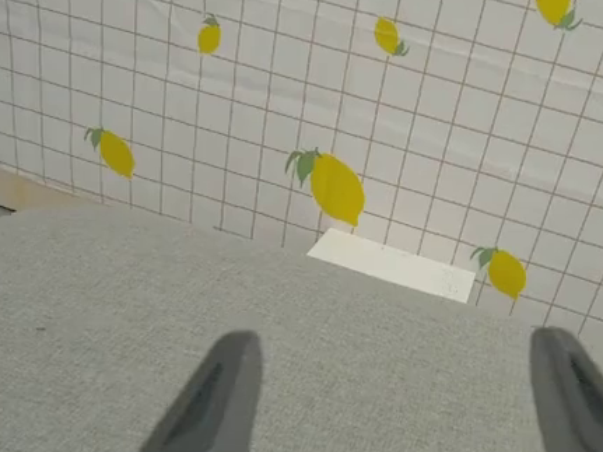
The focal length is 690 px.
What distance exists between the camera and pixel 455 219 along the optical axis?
0.929 m

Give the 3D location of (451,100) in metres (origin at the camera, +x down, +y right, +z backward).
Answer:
(-0.159, 0.188, -0.874)

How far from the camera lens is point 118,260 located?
16.36 inches

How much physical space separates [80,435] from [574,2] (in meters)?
0.737

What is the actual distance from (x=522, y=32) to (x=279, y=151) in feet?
1.171

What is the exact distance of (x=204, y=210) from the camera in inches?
41.31

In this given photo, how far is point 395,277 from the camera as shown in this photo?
2.964 feet

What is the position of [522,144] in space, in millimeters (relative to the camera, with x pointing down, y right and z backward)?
(-104, 279, -864)

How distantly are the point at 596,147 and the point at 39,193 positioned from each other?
2.743ft

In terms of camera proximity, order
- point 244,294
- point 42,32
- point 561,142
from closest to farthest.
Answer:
point 244,294 < point 561,142 < point 42,32

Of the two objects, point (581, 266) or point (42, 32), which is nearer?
point (581, 266)

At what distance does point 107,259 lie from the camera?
418 mm

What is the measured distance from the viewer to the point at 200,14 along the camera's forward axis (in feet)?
3.108

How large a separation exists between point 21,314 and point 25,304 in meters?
0.012

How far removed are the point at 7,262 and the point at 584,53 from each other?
0.676 metres

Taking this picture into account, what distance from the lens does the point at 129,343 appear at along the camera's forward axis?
33.4cm

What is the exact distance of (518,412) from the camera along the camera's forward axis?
0.323 metres

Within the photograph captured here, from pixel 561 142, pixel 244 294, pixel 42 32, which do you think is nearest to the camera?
pixel 244 294

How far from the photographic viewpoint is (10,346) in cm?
32.5

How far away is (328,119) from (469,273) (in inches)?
11.29

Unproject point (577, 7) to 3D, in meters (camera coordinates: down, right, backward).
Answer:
(-0.251, 0.315, -0.790)
